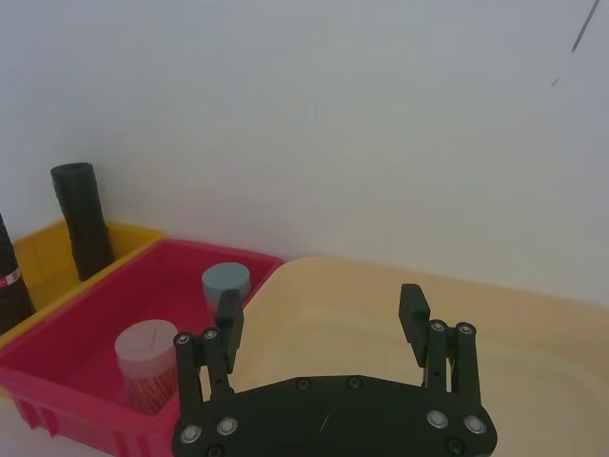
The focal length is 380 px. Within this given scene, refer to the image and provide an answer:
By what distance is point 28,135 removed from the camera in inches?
20.44

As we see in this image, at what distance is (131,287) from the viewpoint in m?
0.438

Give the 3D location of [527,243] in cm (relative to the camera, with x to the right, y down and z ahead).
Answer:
(21.7, 1.5, 36.4)

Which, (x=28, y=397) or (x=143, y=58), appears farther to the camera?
(x=143, y=58)

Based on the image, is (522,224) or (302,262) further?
(302,262)

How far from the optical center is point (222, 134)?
423mm

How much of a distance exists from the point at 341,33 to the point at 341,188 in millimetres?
149

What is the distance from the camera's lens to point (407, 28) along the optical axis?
31.8 cm

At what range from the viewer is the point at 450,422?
0.102m

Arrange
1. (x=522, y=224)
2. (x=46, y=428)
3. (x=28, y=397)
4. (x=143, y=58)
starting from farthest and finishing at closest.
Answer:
(x=143, y=58) → (x=522, y=224) → (x=46, y=428) → (x=28, y=397)

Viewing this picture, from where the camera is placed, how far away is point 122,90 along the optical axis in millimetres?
440

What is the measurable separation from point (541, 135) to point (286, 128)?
0.238m

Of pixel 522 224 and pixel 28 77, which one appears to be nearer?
pixel 522 224

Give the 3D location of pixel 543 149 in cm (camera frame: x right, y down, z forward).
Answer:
(20.8, -6.9, 32.4)

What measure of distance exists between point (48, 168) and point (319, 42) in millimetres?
436

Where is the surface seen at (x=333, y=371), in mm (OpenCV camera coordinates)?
(28, 147, 383)

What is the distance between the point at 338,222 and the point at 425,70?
177mm

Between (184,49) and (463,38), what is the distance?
27.6 cm

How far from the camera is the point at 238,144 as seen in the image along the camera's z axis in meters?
0.421

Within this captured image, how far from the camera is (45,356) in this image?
34.0 cm

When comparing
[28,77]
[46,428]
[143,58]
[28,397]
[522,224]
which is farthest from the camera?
[28,77]

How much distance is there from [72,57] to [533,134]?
0.506 meters

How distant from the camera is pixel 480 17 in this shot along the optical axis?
298mm
